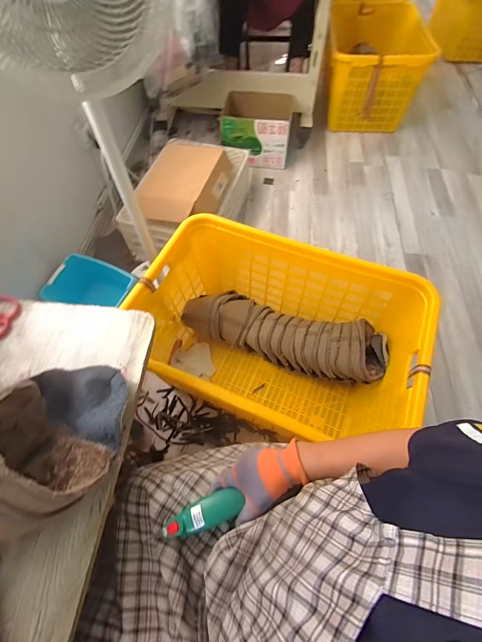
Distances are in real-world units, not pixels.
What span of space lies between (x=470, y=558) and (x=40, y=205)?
1.542 m

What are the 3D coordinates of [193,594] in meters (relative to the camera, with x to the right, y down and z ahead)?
(-0.071, 0.407, 0.457)

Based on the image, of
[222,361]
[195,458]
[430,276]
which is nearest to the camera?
[195,458]

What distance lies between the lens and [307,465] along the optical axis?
1.458ft

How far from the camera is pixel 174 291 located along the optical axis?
3.249 ft

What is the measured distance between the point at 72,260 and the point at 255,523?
3.706ft

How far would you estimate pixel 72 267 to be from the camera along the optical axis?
1.163m

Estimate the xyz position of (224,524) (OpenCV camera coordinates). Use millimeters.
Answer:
(-26, 315, 476)

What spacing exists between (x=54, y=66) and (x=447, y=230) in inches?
64.39

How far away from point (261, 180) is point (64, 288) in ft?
3.930

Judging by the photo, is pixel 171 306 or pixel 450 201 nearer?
pixel 171 306

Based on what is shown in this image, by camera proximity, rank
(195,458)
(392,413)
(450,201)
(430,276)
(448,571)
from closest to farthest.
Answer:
(448,571), (195,458), (392,413), (430,276), (450,201)

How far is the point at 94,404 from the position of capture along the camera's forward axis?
500 millimetres

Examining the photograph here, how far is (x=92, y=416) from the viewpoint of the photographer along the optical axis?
0.484 m

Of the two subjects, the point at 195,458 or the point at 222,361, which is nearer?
the point at 195,458

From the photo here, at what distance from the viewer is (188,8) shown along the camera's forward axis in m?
1.316

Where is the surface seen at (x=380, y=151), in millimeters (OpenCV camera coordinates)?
(826, -1007, 1817)

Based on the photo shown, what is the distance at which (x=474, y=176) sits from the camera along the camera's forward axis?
1.663 m

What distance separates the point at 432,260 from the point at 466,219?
1.167 ft

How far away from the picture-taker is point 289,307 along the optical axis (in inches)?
43.82

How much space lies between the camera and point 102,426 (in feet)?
1.530

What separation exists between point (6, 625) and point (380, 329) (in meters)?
1.029

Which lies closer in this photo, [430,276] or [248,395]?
[248,395]
